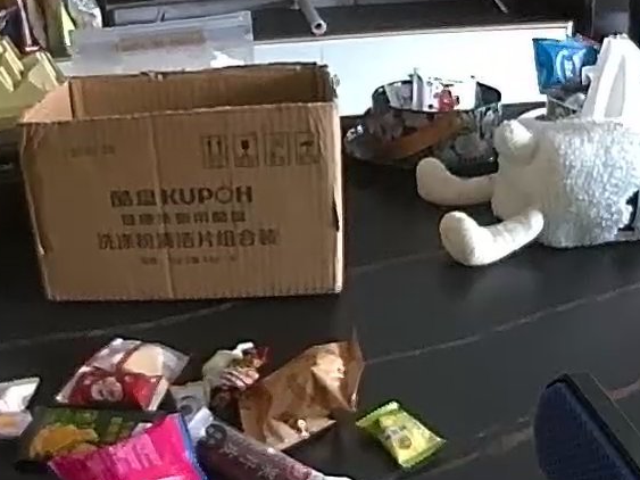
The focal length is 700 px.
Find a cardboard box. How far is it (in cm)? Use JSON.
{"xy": [188, 181], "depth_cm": 49.5}
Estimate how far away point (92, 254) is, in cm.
51.9
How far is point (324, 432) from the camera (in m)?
0.39
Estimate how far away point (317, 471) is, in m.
0.36
